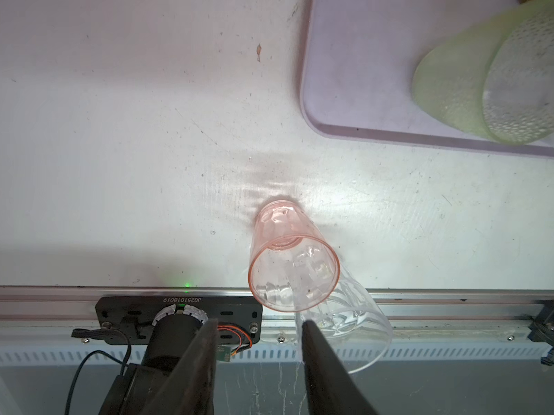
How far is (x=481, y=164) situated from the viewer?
0.831 feet

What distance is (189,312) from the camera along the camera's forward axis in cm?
26.3

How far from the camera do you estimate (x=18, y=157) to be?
0.621 ft

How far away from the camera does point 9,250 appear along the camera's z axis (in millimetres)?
223

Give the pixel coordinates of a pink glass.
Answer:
(288, 251)

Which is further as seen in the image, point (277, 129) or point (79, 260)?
point (79, 260)

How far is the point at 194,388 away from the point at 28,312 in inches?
13.59

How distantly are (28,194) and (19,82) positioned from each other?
0.313 feet

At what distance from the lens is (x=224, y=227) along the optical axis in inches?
9.66

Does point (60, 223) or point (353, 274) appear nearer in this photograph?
point (60, 223)

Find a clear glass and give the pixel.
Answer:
(356,330)

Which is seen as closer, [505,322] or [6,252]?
[6,252]

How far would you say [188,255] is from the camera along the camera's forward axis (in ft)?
0.83

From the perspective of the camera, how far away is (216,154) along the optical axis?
21.3 cm

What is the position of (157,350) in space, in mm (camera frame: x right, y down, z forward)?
(-131, 146, 246)

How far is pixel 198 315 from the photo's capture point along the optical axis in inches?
10.56

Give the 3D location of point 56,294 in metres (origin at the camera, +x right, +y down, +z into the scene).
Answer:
(-0.258, 0.096, 0.251)

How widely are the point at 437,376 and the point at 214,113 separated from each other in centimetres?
49.9

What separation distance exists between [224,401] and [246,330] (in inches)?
6.77
